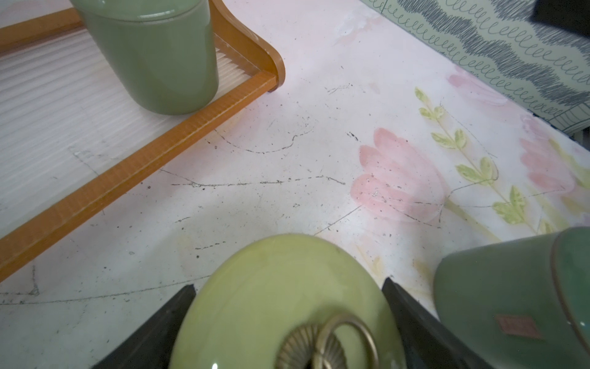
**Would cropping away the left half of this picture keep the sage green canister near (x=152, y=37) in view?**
no

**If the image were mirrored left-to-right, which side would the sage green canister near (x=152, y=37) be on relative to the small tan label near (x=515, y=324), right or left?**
right

